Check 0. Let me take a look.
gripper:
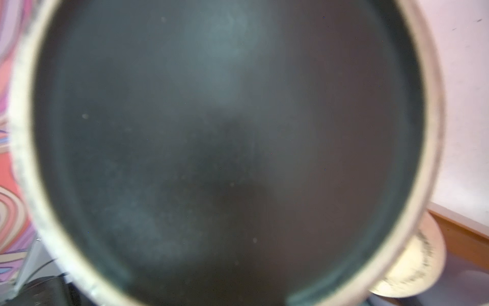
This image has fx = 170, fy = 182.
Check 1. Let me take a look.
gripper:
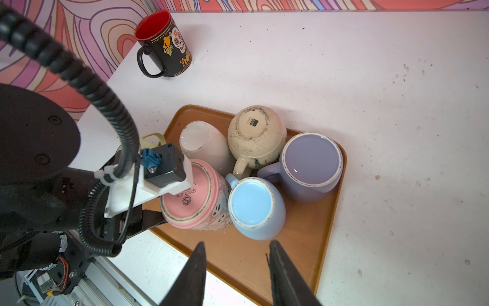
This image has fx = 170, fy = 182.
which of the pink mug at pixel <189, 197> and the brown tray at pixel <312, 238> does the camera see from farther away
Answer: brown tray
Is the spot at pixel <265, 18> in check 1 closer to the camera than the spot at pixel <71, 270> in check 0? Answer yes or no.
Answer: no
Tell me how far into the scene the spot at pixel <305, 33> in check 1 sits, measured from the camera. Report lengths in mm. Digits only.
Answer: 441
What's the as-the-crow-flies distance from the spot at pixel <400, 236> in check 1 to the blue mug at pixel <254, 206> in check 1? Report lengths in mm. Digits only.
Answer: 220
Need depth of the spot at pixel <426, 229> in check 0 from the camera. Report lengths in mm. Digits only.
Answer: 149
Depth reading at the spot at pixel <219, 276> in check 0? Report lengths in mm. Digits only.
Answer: 77
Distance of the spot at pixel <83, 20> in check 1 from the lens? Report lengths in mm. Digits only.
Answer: 548
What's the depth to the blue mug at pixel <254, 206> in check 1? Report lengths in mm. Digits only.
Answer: 213
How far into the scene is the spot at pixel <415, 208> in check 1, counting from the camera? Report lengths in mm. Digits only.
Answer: 252
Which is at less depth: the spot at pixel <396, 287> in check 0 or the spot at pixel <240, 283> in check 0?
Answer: spot at pixel <240, 283> in check 0
